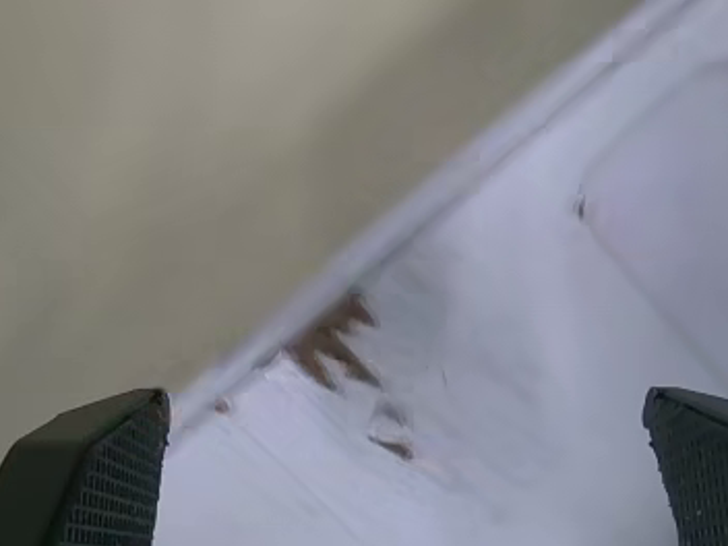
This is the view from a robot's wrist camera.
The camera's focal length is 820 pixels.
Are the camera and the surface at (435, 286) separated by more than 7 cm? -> yes
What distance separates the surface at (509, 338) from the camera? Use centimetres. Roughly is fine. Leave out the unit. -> 14
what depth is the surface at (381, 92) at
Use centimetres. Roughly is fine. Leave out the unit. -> 13
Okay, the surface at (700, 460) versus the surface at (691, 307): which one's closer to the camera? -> surface at (700, 460)
